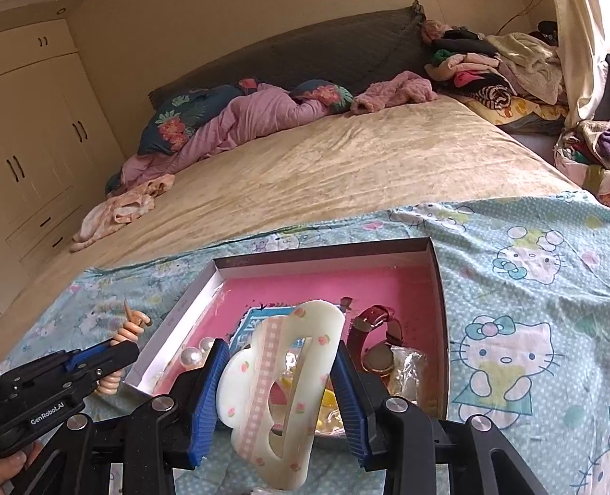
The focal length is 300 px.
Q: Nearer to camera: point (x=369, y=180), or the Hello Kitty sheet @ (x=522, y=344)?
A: The Hello Kitty sheet @ (x=522, y=344), it seems.
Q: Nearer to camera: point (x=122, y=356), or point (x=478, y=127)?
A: Point (x=122, y=356), it seems.
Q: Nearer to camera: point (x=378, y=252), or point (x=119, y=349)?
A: Point (x=119, y=349), it seems.
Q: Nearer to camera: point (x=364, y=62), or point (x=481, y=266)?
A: Point (x=481, y=266), it seems.
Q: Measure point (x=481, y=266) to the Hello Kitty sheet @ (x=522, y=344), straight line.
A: Best guess: 4.5 in.
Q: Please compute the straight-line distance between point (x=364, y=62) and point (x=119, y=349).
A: Just about 78.0 in.
